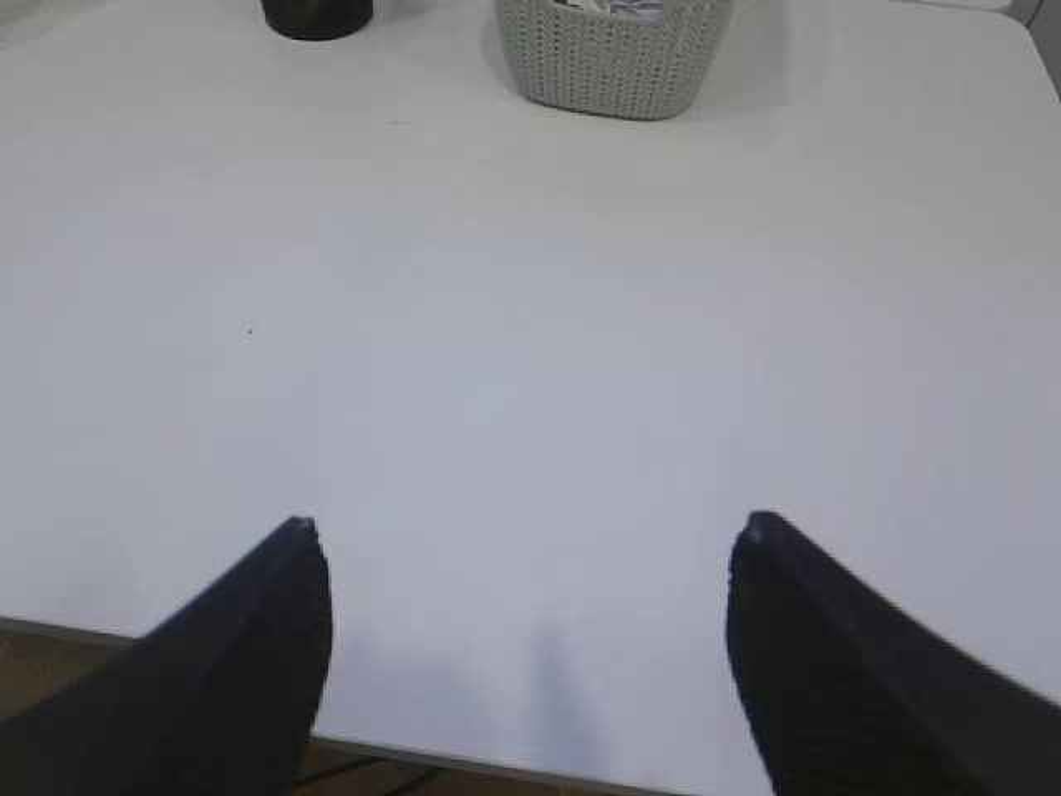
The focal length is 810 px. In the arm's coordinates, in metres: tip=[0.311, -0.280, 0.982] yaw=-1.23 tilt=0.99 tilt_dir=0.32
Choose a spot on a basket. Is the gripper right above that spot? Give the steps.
Basket: at (617, 67)
Spot straight below the gripper: (502, 742)
Offset right in the image ≈ 0.070 m
Offset up in the image ≈ 0.376 m
Image right, in the arm's axes = (cos(yaw), sin(yaw)) = (cos(-1.23), sin(-1.23)) = (0.334, -0.942)
Image up, in the arm's axes = (-sin(yaw), cos(yaw)) = (0.942, 0.334)
Move = offset right × image right + offset up × image up = 0.070 × (0.334, -0.942) + 0.376 × (0.942, 0.334) = (0.378, 0.060) m
New position = tip + move = (0.311, -0.280) + (0.378, 0.060) = (0.689, -0.220) m
Length of the move = √(0.378² + 0.060²) = 0.383 m
Lined up (within 0.02 m)? 0.383 ≥ 0.02, so no
